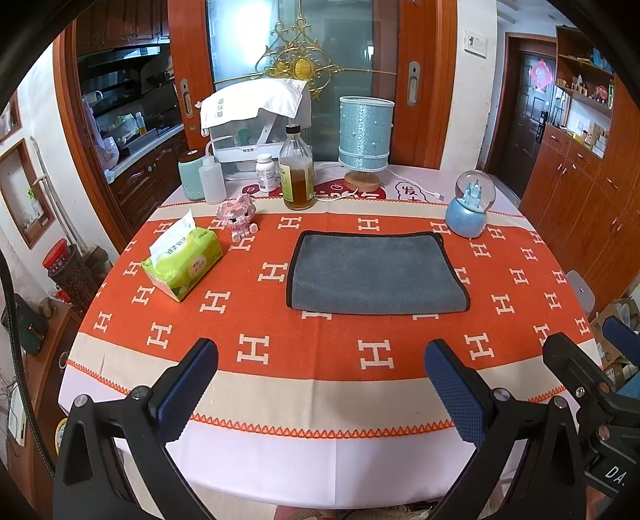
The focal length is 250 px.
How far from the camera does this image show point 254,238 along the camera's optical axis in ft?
1.65

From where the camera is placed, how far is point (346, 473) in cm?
21.6

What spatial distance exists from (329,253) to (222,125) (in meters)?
0.52

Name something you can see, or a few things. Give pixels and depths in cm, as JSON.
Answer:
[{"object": "snow globe", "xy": [470, 207], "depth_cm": 45.3}, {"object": "vinegar bottle", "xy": [296, 169], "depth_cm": 49.3}, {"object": "grey towel", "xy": [376, 273], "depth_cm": 41.6}, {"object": "tablecloth", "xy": [320, 360], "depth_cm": 32.2}, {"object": "tissue pack", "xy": [182, 259], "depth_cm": 37.6}]

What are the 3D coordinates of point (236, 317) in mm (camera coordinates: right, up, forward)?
(-131, -73, 373)

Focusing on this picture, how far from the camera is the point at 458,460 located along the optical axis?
0.20 meters

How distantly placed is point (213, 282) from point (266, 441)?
289 millimetres

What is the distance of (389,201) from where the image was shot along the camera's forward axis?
600mm

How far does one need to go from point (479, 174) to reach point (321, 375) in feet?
1.63

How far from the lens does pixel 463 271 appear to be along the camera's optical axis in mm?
427

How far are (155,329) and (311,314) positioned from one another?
10.75 inches

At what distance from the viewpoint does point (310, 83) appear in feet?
2.02

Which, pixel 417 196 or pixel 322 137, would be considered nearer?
pixel 417 196

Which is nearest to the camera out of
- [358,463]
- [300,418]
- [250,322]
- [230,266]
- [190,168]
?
[358,463]

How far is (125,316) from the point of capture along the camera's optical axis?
0.36 meters

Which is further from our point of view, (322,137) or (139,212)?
(139,212)

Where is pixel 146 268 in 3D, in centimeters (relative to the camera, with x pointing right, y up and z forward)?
(-31.4, 0.5, 37.0)

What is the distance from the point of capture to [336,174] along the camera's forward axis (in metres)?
0.71
